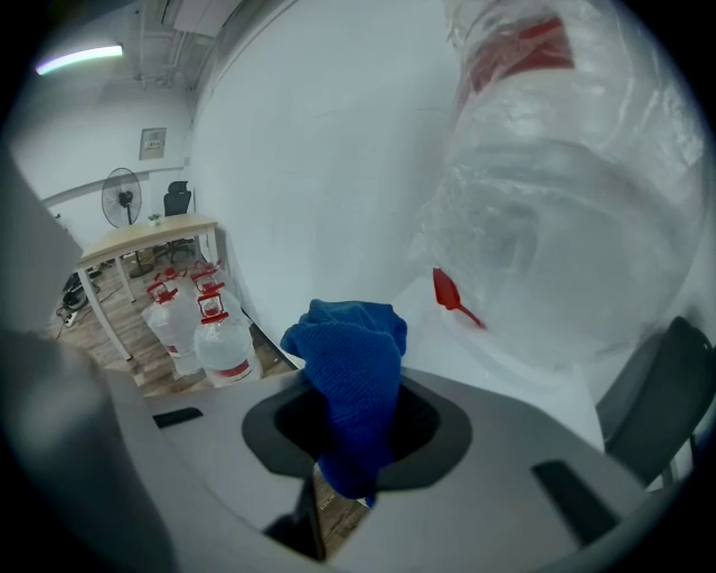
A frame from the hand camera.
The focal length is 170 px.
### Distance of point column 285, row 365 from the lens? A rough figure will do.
~0.84 m

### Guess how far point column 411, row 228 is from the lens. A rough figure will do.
~0.30 m

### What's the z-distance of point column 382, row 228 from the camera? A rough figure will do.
~0.34 m

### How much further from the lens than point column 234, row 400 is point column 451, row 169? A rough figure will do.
~0.04 m

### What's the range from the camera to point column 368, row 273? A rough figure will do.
~0.38 m

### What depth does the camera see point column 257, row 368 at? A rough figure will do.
~0.72 m

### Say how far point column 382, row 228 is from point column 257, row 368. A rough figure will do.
~0.87 m

